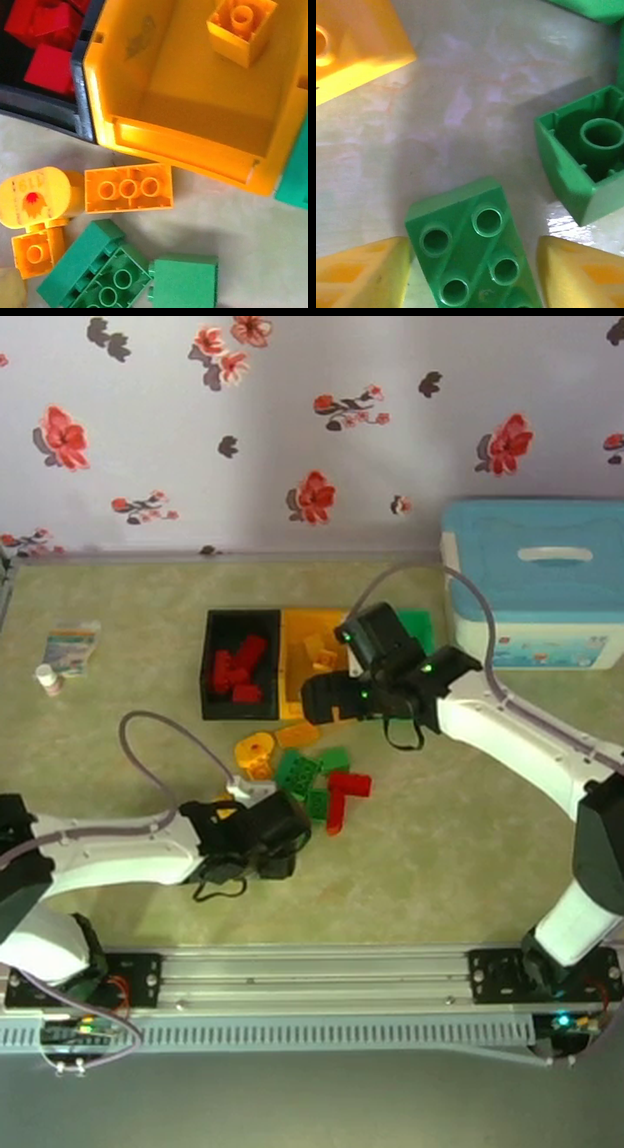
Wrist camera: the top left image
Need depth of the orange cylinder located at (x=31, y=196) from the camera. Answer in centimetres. From where the picture was taken, the orange cylinder located at (x=31, y=196) is about 24.0 centimetres away.
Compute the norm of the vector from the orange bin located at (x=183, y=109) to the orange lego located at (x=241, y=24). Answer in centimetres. Measured in 3D, the distance from the orange bin located at (x=183, y=109) to the orange lego located at (x=241, y=24) is 7.4 centimetres.
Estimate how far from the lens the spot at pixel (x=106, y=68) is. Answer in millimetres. The z-distance from the camera to the spot at pixel (x=106, y=68) is 193 millimetres.
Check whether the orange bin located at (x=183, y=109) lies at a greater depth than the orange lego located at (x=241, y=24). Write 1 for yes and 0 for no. 1
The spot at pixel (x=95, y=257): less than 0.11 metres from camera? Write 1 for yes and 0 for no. 0
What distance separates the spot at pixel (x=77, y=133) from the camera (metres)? The camera is separated from the spot at pixel (x=77, y=133) by 0.233 metres.
